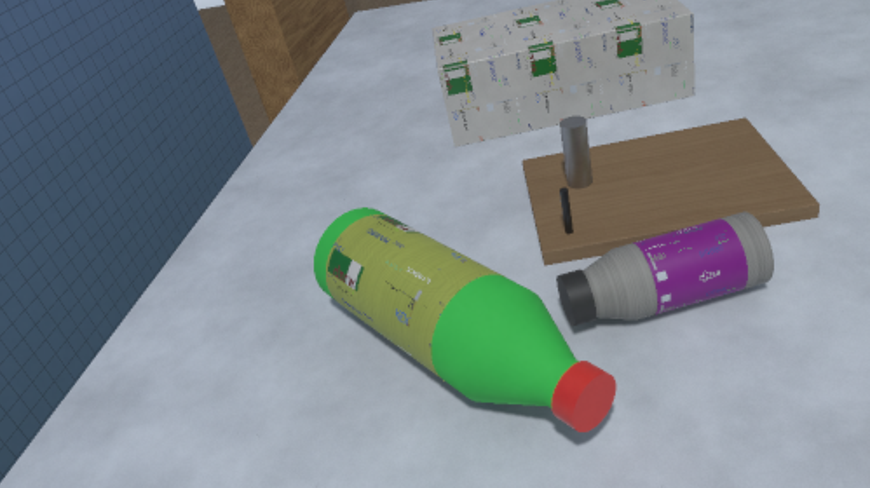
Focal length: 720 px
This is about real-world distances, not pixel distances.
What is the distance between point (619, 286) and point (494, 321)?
3 inches
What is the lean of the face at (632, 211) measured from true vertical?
90°
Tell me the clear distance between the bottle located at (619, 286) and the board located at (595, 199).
1 inch
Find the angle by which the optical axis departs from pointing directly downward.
56°
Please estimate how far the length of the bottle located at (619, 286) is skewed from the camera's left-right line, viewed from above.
10°
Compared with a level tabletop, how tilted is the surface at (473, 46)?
0°
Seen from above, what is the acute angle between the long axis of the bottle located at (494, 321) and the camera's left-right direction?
51°
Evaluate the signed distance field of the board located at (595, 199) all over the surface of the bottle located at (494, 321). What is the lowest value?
2 inches
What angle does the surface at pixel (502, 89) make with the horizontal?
90°
